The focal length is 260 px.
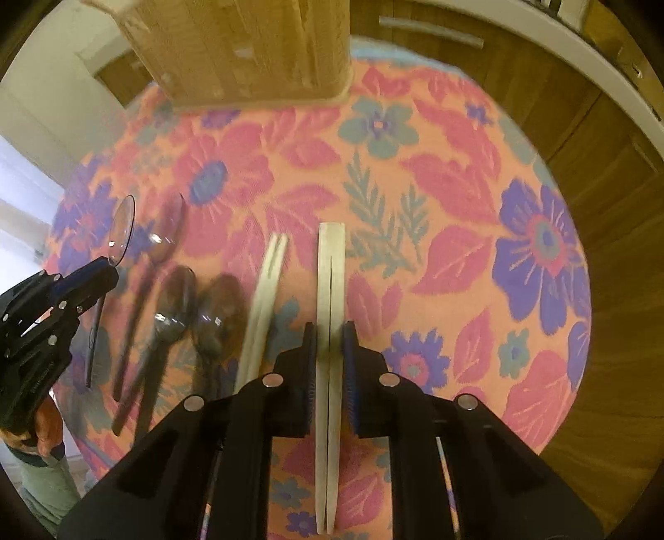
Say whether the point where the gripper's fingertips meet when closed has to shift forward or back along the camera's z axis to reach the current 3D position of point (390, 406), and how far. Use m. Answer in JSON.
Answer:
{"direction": "back", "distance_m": 0.063}

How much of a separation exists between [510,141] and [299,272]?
20.9cm

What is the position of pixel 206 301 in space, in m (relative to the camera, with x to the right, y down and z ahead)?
(-0.073, 0.019, 0.138)

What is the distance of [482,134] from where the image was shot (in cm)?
16.2

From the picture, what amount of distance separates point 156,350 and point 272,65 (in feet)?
0.716

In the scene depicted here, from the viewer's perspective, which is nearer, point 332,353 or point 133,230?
point 332,353

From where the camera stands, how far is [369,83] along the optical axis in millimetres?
182

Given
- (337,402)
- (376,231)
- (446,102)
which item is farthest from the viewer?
(446,102)

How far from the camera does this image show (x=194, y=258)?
152mm

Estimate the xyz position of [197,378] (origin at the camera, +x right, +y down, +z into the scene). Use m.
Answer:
(-0.083, 0.067, 0.133)

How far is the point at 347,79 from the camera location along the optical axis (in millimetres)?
172

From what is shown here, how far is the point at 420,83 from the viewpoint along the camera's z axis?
0.180 m

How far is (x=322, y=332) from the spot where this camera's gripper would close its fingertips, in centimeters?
0.8

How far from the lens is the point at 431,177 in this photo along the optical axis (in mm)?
154

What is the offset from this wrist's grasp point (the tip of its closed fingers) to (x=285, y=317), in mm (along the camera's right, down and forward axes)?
(-26, -10, 10)

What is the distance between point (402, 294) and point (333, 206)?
0.220 feet

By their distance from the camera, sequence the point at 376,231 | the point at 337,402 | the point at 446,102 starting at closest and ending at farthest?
the point at 337,402 < the point at 376,231 < the point at 446,102

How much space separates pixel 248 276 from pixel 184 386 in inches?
3.39

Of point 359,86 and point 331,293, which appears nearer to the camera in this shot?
point 331,293

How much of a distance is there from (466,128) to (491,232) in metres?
0.095

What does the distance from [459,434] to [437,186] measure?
0.146 metres

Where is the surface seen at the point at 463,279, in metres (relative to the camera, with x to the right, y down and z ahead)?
(0.079, 0.005, 0.137)

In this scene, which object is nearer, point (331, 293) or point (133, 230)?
point (331, 293)

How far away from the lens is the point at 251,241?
152mm

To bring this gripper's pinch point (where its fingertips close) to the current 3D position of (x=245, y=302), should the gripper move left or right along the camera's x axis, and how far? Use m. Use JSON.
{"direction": "left", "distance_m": 0.051}

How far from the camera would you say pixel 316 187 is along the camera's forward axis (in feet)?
0.516

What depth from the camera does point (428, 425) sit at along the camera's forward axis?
53mm
